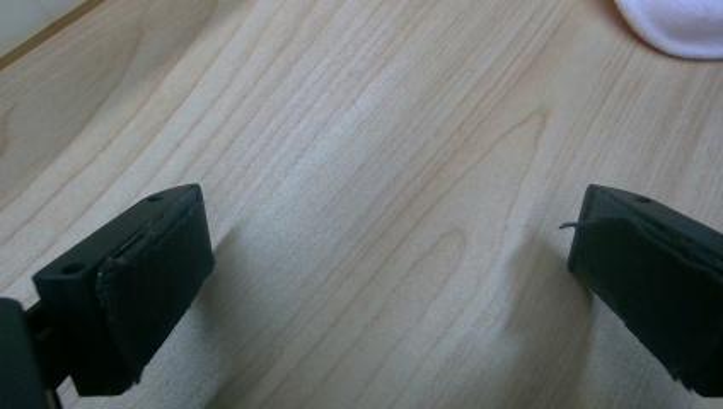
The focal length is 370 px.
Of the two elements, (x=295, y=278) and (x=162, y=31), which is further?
(x=162, y=31)

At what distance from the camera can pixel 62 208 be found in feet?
0.334

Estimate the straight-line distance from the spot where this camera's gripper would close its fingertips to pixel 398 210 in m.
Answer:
0.010

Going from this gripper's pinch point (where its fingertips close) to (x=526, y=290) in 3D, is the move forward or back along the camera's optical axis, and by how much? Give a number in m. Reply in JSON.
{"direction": "back", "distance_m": 0.018}

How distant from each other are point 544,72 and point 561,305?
0.075 meters

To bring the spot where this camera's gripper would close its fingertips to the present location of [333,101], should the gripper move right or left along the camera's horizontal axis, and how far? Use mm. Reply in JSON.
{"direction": "left", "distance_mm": 19}

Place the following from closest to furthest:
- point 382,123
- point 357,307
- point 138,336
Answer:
point 138,336 → point 357,307 → point 382,123

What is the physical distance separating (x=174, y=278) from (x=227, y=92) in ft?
0.219

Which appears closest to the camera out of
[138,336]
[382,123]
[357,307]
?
[138,336]

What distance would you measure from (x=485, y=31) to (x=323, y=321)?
0.109m

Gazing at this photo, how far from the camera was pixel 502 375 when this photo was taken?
0.086 metres

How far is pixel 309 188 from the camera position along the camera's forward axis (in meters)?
0.104

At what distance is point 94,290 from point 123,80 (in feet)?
0.298

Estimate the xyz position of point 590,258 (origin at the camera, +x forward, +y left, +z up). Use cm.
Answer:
(7.9, -4.9, -1.1)

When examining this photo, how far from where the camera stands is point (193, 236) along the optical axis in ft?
0.261

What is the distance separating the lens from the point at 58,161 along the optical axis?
0.107m

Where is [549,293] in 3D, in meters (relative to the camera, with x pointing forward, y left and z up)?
(0.093, -0.048, -0.023)

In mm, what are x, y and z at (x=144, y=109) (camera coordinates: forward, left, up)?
(114, 68, 30)

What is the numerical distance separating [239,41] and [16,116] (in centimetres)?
7.2

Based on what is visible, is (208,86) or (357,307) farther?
(208,86)

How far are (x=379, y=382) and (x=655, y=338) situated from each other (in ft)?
0.180

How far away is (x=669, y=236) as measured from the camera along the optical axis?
0.061 m

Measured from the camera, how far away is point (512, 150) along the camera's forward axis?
0.109m

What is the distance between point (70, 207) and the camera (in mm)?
102

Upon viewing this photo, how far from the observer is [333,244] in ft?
0.322

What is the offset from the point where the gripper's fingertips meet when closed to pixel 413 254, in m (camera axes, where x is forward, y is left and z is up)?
(-0.014, -0.004, -0.011)

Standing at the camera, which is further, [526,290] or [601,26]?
[601,26]
